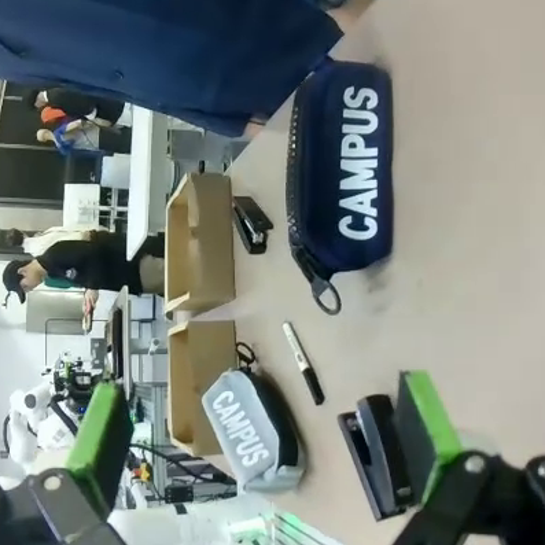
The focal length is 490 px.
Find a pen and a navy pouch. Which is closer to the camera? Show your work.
Pen: pixel (299, 354), depth ~ 62.2 cm
Navy pouch: pixel (339, 151), depth ~ 45.6 cm
Compare the depths: 45.6 < 62.2
Closer: navy pouch
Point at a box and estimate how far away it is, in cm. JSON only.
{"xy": [199, 254], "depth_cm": 87.2}
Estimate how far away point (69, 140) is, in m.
5.883
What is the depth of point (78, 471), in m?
0.101
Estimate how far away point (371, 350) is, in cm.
48.1
